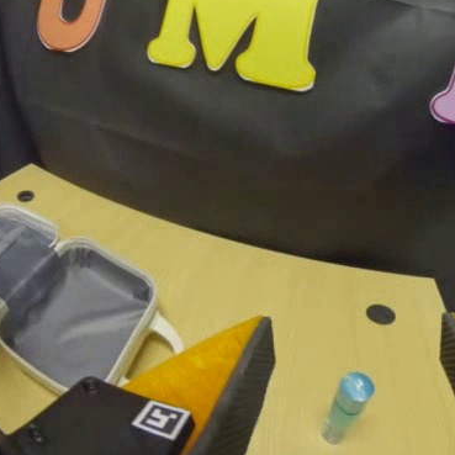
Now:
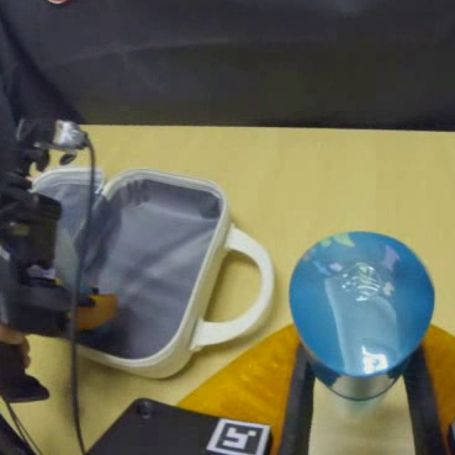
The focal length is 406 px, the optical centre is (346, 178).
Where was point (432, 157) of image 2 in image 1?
[339, 288]
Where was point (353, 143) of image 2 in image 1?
[269, 267]
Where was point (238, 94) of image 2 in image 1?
[179, 201]
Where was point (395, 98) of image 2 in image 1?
[316, 232]
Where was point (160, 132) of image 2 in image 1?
[104, 217]
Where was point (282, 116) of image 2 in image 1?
[214, 229]
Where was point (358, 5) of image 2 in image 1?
[298, 146]
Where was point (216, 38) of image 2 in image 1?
[170, 148]
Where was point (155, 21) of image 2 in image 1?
[123, 117]
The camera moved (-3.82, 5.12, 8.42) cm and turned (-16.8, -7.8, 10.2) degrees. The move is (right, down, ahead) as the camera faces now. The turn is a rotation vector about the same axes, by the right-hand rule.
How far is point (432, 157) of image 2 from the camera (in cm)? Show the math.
Match in image 1: (339, 288)
Lens distortion: too large to triangulate
Depth by eye ≈ 69.0 cm
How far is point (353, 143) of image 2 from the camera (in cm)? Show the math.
Match in image 1: (269, 267)
Lens distortion: too large to triangulate
Depth by eye ≈ 72.1 cm
